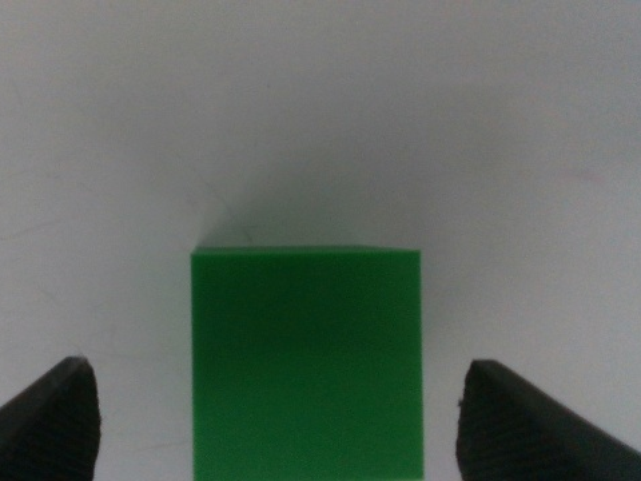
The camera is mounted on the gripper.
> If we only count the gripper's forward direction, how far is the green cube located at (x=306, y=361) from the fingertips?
Approx. 0.9 centimetres.
